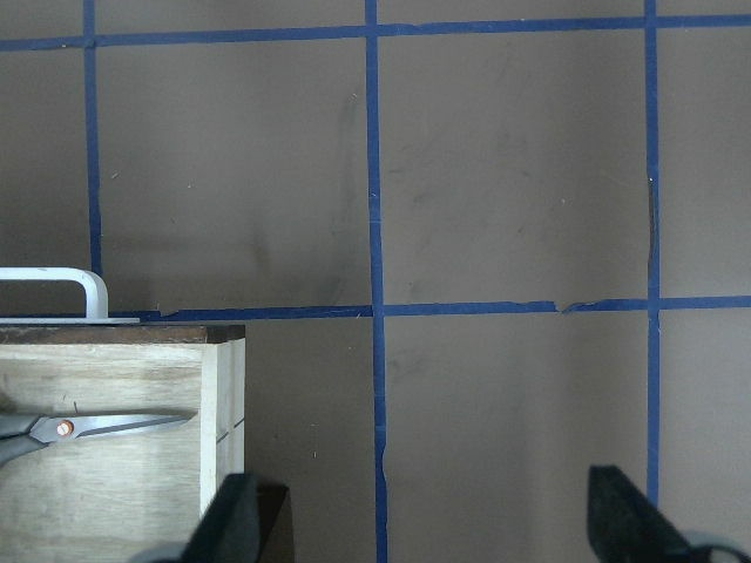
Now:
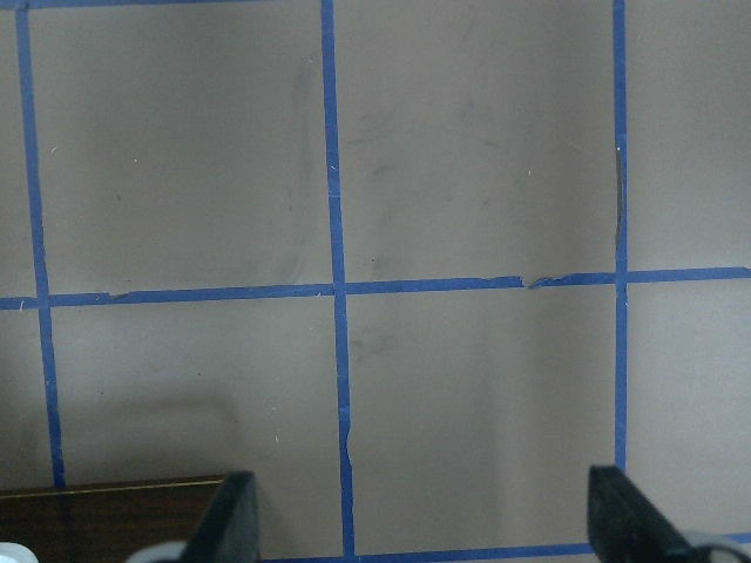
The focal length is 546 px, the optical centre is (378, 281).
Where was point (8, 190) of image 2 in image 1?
[71, 213]
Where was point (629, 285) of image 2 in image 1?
[662, 312]
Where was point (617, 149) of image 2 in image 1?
[650, 179]
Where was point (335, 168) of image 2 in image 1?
[376, 195]
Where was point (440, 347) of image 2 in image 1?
[475, 369]
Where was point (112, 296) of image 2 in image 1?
[162, 314]
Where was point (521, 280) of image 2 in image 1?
[555, 305]
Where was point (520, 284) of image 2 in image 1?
[554, 309]
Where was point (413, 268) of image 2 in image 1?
[450, 291]
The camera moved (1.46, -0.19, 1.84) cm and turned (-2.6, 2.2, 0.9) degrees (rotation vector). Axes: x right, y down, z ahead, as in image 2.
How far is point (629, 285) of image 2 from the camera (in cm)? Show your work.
Same point in image 1: (662, 312)
Lens distortion: small
Without the rotation = (662, 312) rotated by (2.6, -2.2, -0.9) degrees = (636, 283)
Shift in x = 636 − 629 = 7 px, too small to triangulate
Estimated depth ≈ 46.2 cm
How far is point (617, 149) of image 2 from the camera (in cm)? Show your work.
Same point in image 1: (650, 179)
Lens distortion: small
Without the rotation = (650, 179) rotated by (2.6, -2.2, -0.9) degrees = (625, 151)
Shift in x = 625 − 617 = 8 px, too small to triangulate
Estimated depth ≈ 45.3 cm
